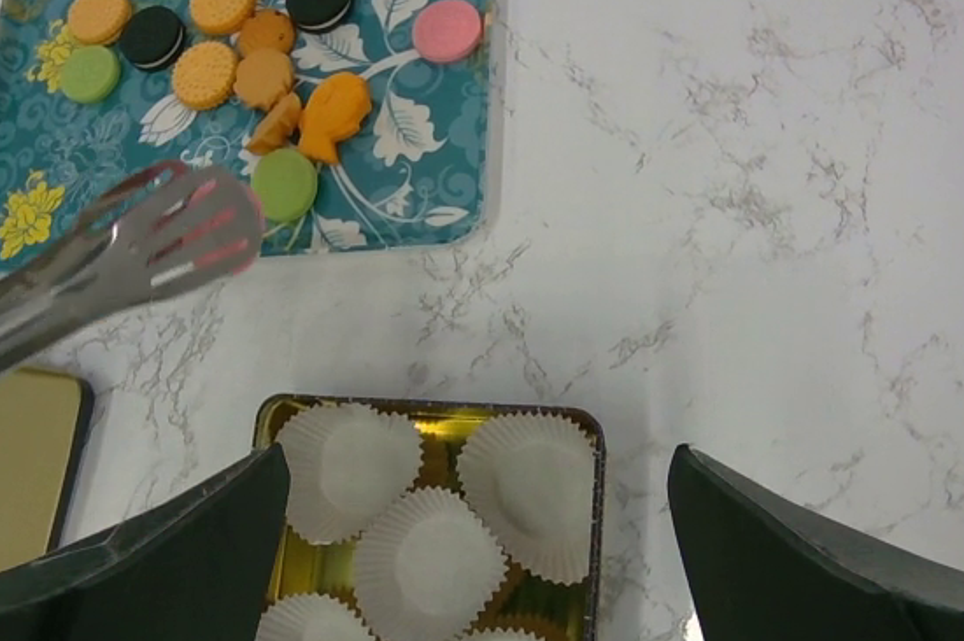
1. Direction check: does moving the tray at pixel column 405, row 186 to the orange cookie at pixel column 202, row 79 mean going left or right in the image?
left
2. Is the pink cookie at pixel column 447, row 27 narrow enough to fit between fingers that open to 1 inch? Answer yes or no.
no
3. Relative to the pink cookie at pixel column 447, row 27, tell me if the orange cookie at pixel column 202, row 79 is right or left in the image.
left
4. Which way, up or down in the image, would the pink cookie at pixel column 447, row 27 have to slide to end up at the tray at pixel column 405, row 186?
down
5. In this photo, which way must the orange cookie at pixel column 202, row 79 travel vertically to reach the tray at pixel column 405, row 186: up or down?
down
